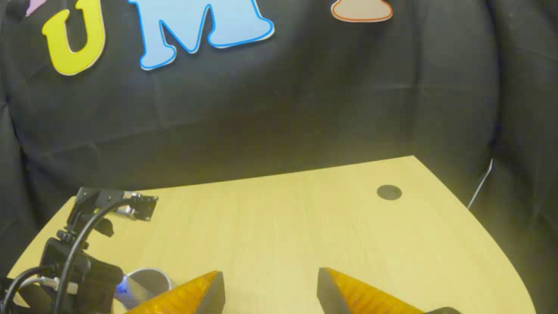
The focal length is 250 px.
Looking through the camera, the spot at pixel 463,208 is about 38.4 centimetres away.
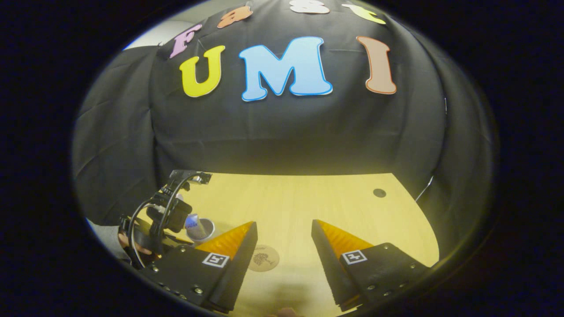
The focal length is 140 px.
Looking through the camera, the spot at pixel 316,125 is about 50.4 centimetres away.
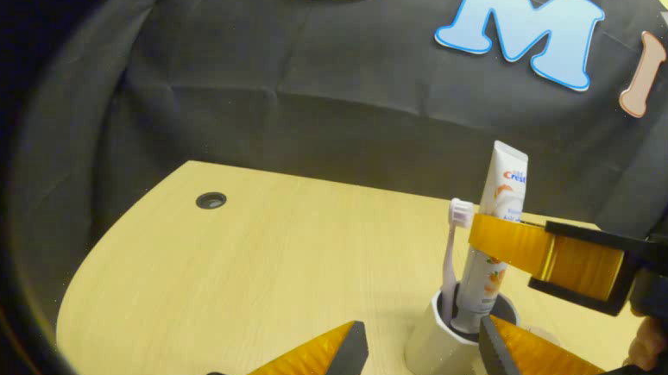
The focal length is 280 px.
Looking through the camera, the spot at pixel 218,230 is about 42.1 centimetres away.
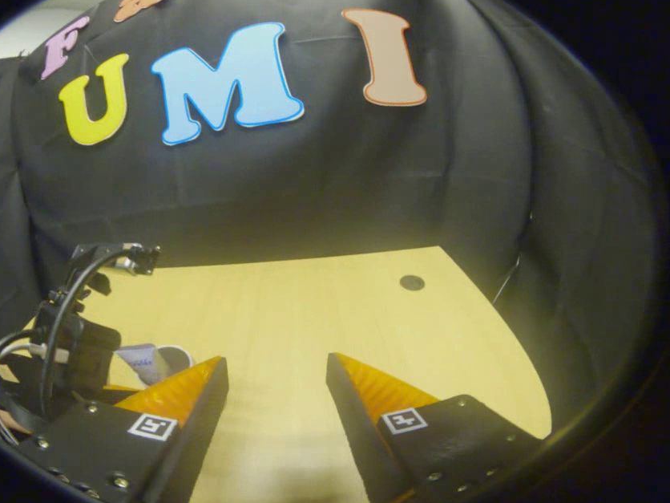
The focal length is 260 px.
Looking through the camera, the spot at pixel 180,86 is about 40.9 centimetres away.
